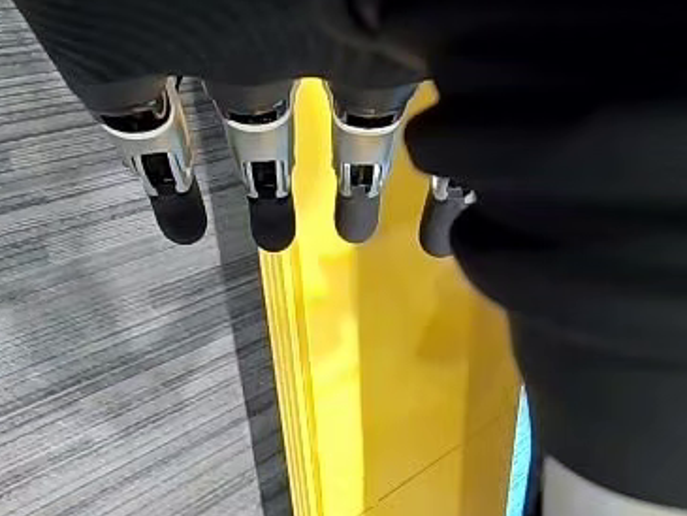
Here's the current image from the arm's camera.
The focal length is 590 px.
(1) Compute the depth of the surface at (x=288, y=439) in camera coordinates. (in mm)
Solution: 737 millimetres.
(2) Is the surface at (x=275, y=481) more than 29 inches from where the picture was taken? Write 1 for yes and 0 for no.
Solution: 1
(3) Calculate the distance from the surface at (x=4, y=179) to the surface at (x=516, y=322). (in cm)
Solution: 68.3 centimetres.
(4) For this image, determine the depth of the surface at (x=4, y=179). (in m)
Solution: 0.628 metres.
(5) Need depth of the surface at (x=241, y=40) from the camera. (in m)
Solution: 0.080 metres.
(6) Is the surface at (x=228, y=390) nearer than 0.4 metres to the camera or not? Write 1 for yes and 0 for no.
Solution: 0
